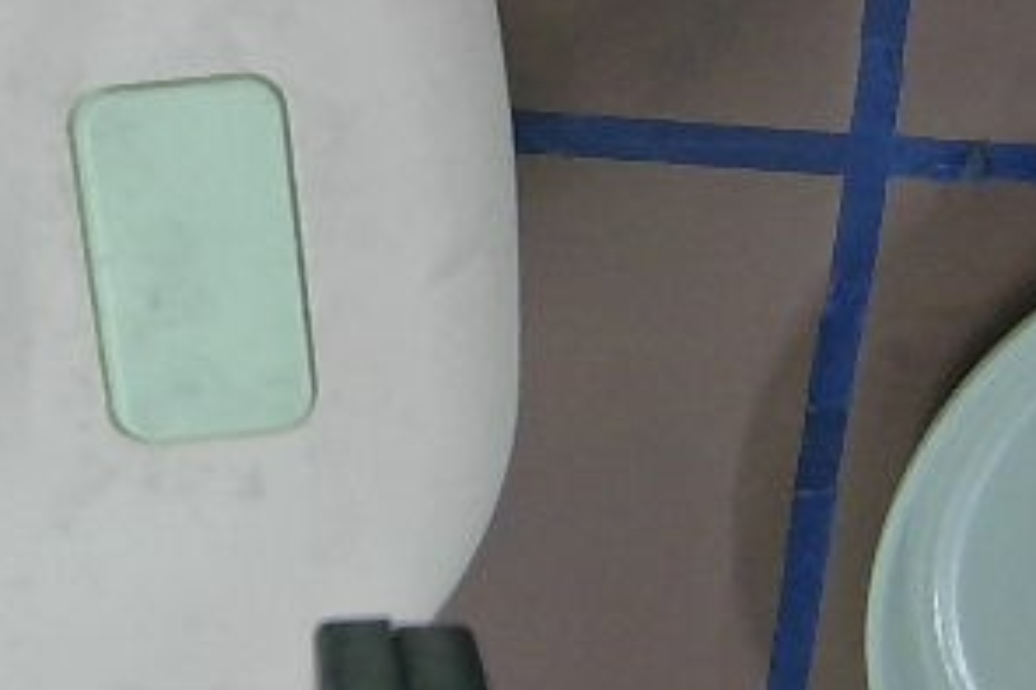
1. The pale green rectangular button width in millimeters? Return JSON.
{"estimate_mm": 25}
2. Can u tell how long the pale green rectangular button is
(in millimeters) Return JSON.
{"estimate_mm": 44}
